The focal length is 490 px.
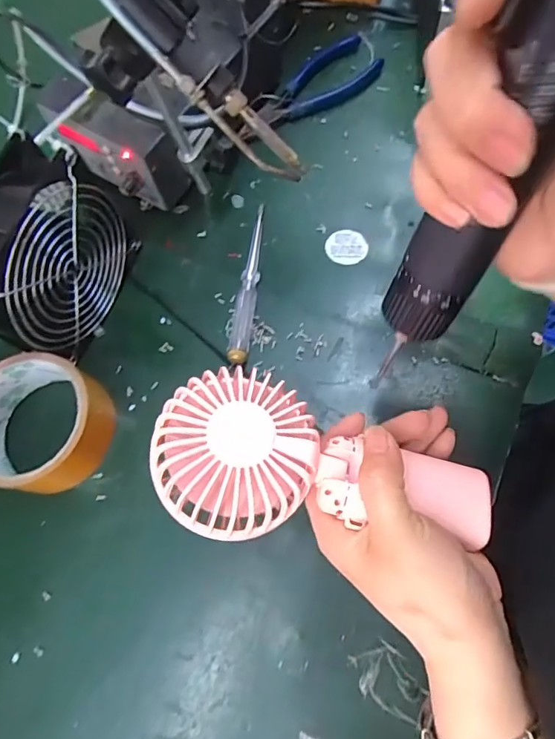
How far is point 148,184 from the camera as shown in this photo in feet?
1.263

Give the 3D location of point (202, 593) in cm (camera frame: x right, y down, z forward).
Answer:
(-4.8, 14.6, 32.6)

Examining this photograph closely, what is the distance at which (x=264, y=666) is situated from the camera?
12.22 inches

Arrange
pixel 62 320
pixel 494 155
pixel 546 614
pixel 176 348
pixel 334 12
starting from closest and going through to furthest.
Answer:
pixel 494 155 → pixel 546 614 → pixel 62 320 → pixel 176 348 → pixel 334 12

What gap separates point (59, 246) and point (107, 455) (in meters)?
0.148

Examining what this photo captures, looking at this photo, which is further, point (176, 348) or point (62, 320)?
point (176, 348)

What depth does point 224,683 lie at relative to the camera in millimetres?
309

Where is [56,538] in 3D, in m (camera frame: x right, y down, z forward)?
(-0.151, 0.115, 0.347)

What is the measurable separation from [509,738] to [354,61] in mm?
519

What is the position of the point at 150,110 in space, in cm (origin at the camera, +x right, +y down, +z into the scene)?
(-8.9, -18.3, 34.4)

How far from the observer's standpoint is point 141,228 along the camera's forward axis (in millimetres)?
412

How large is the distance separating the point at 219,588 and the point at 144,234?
279 millimetres

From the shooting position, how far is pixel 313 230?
40.4cm

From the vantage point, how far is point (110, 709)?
31.1cm

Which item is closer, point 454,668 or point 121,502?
point 454,668

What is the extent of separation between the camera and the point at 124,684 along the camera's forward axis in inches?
12.35

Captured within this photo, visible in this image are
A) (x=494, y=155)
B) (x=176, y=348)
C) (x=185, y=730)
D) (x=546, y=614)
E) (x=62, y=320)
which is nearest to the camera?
(x=494, y=155)

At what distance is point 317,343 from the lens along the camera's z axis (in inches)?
14.74

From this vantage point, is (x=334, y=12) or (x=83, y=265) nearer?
(x=83, y=265)

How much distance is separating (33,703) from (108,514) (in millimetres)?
115

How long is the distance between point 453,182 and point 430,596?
0.594 feet

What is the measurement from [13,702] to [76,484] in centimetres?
13.2

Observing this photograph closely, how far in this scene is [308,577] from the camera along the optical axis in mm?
323
